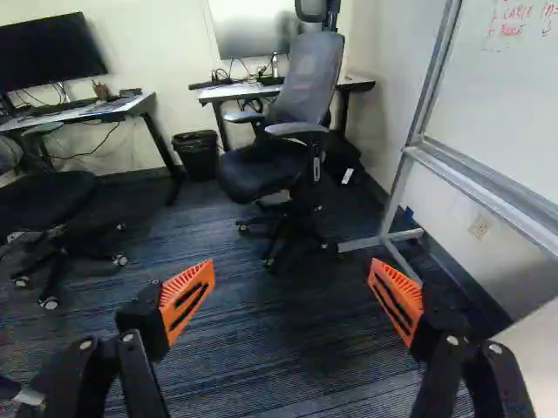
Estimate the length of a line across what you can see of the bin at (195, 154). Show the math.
Real span ≈ 43.9 cm
Endpoints: (193, 132), (199, 181)
Span in the image = √((199 − 193)² + (181 − 132)²) = 49 px
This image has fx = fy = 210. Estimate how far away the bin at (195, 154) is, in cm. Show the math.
Distance = focal length × real span ÷ span in the image = 210 × 43.9 ÷ 49 = 188.1 cm
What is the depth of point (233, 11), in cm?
135.2
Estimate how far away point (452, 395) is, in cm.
7.7
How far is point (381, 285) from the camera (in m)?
0.159
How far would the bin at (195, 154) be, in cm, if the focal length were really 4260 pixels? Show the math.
Distance = focal length × real span ÷ span in the image = 4260 × 43.9 ÷ 49 = 3816.6 cm
